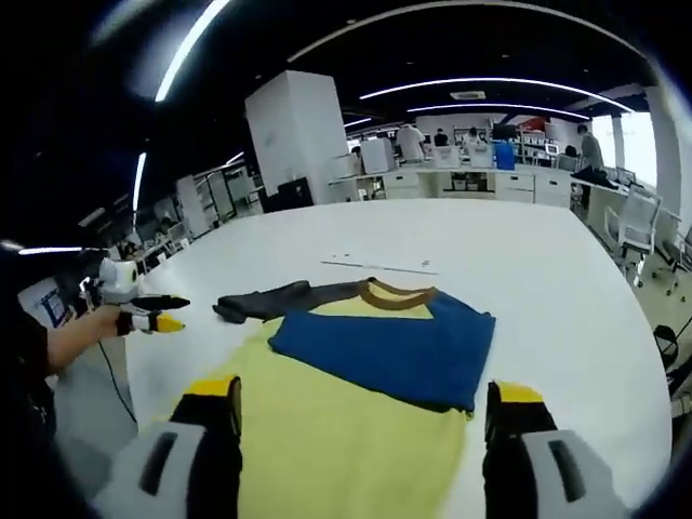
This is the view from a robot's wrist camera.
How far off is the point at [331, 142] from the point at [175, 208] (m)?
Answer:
4.485 metres
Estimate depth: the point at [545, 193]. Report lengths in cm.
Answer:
143.8 centimetres
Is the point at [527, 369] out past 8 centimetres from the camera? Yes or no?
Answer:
yes
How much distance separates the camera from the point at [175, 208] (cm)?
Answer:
420.7 centimetres
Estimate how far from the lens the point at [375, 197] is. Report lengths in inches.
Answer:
125.5 inches
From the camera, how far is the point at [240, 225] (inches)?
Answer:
56.7 inches
